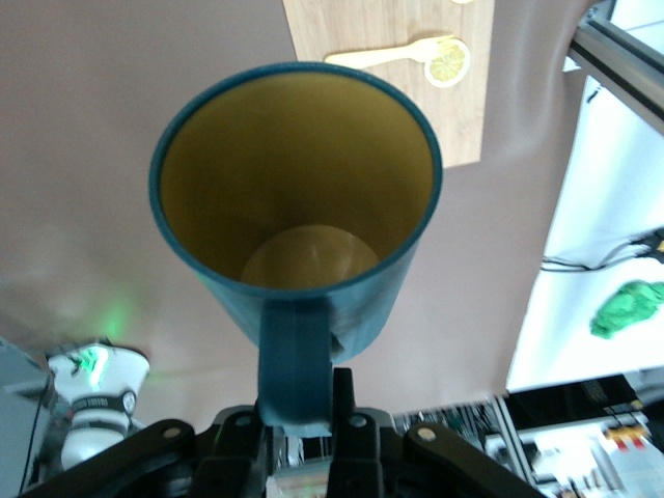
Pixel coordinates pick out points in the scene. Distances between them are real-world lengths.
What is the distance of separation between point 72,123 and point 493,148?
0.608 metres

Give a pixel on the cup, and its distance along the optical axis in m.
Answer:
(296, 196), 0.183 m

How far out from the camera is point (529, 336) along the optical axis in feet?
3.639

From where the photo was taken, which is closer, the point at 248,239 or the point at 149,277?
the point at 248,239

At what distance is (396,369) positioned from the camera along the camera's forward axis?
3.862 feet

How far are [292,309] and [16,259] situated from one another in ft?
2.695

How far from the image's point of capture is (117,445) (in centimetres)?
10.5

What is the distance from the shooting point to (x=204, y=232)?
0.147 meters

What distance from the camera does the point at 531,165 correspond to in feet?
2.166

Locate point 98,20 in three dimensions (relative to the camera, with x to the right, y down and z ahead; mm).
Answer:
(-268, -263, 450)

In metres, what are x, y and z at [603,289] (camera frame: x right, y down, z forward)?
(0.653, 0.089, 0.971)

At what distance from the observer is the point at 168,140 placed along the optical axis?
0.394 ft

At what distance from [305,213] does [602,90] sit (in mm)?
583

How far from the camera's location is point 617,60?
1.439 ft

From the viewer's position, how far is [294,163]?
0.551ft

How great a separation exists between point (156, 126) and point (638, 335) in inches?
53.36

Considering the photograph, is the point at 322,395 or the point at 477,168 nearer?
the point at 322,395

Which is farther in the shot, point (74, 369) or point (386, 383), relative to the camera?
point (386, 383)
